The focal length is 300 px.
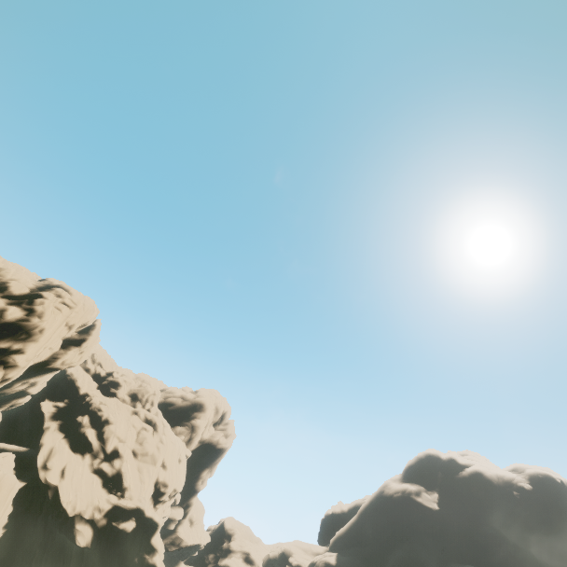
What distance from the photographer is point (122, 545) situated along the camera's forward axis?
3710cm

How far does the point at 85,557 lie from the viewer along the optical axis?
3644 cm

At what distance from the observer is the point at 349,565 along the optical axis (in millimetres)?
58157

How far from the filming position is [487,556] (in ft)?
189

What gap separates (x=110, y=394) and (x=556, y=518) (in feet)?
302

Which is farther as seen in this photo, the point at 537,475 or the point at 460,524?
the point at 537,475

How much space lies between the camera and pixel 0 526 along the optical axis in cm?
3130

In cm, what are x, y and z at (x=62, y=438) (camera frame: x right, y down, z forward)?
(-3324, 2347, 4493)

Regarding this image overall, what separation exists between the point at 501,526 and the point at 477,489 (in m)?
8.27

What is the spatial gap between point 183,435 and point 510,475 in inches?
3047

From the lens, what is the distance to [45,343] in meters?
37.1

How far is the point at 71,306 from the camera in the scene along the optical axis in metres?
41.1

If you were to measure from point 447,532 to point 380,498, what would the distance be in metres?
14.4

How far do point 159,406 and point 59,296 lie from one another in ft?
146

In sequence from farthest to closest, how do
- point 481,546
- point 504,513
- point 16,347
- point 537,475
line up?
point 537,475, point 504,513, point 481,546, point 16,347

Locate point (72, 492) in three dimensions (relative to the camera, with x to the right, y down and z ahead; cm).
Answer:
(-2699, 2681, 3808)

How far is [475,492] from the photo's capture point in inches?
2716

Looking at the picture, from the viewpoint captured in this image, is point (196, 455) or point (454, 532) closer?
point (454, 532)

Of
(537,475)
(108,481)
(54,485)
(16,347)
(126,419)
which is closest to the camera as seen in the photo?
(16,347)

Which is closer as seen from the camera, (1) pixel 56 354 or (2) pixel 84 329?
(1) pixel 56 354

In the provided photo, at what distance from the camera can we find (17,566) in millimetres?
32289

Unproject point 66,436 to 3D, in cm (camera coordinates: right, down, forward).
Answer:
(-3334, 2366, 4583)

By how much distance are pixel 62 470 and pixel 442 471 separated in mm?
82505
